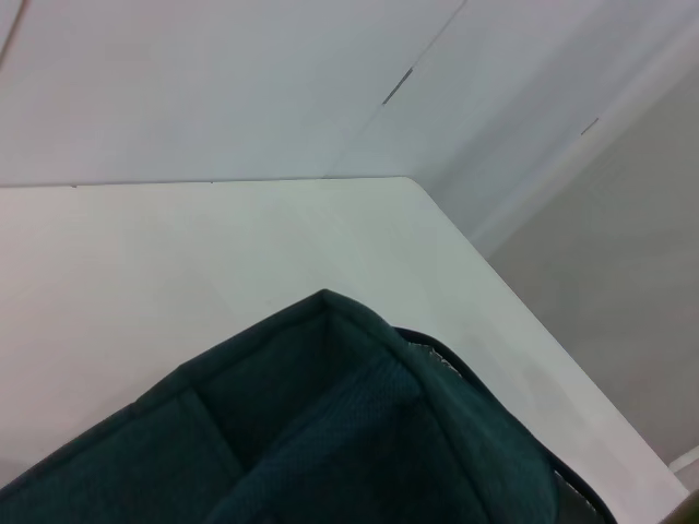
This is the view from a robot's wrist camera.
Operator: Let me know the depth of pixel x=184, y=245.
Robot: roughly 19.7 inches
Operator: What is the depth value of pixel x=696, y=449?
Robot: roughly 60.7 inches
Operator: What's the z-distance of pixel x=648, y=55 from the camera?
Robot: roughly 43.5 inches
